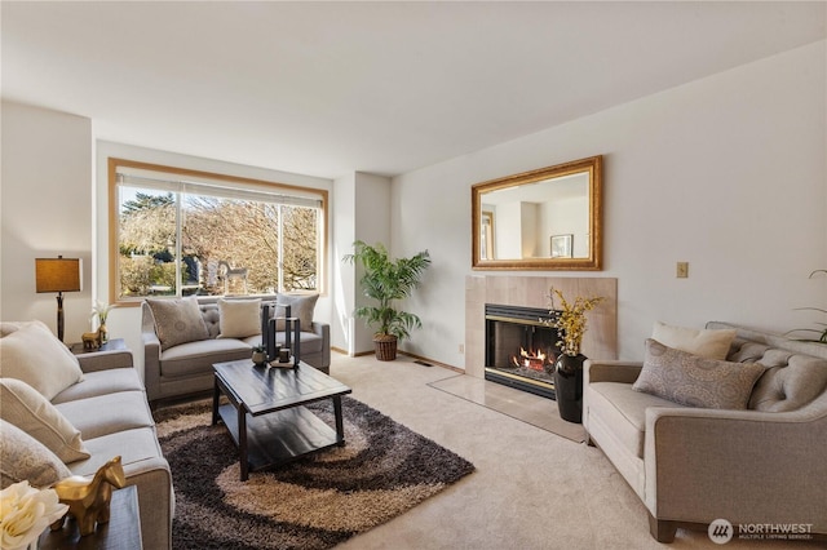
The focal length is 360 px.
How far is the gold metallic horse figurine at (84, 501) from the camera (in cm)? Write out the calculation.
Endpoints: (59, 501), (124, 470)
Real size ≈ 19.0 cm
Size in the image = √((124 - 59)² + (501 - 470)²) = 72 px
Depth = focal length × real size / size in the image = 360 × 19.0 / 72 = 95.0 cm
